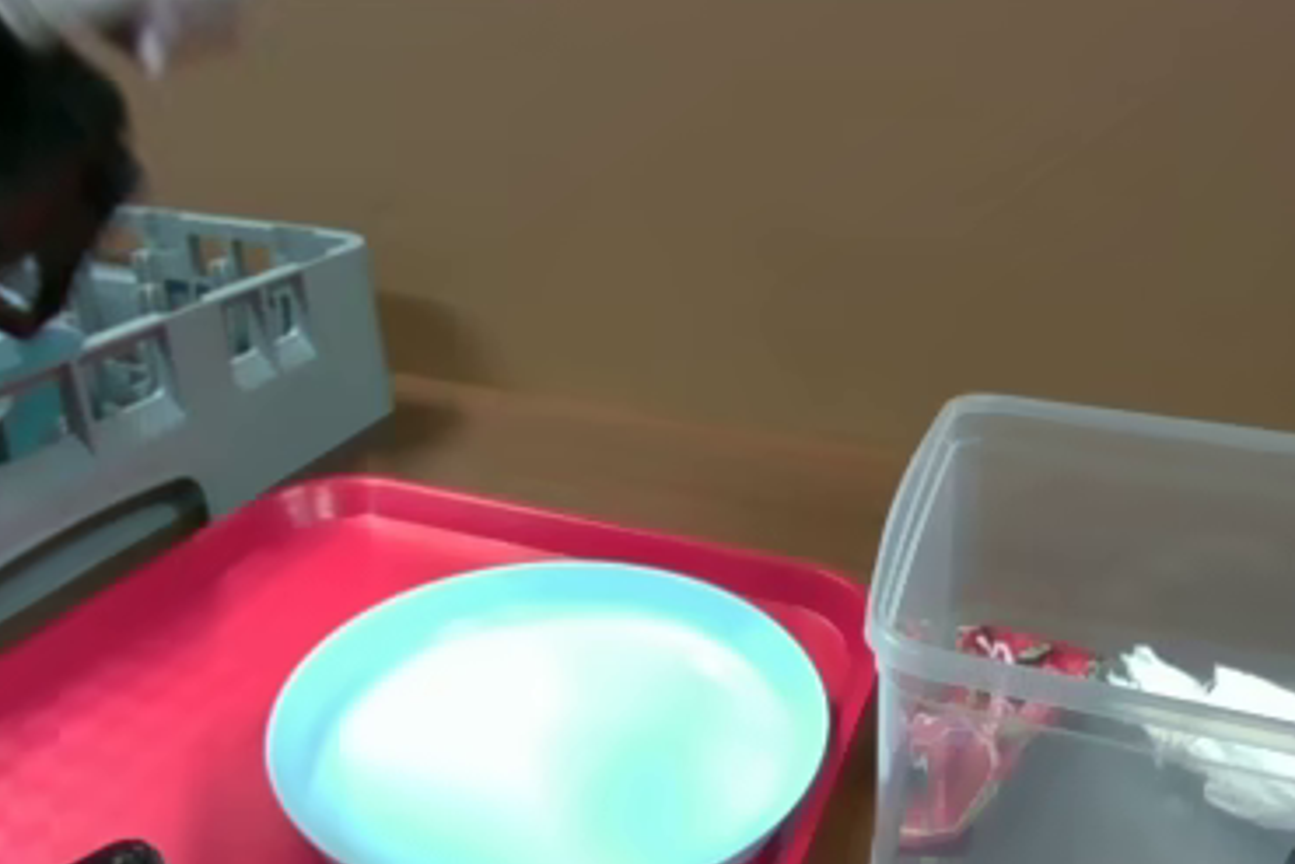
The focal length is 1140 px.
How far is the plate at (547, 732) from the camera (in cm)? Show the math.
Physical size: about 18.1 cm
Edge pixels: (267, 746), (824, 746)
Size in the image = 824 - 267 = 557 px
Depth = focal length * physical size / size in the image = 1140 * 18.1 / 557 = 37.0 cm
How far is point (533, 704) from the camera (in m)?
0.409
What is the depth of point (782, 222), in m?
0.603
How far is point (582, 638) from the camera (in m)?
0.444
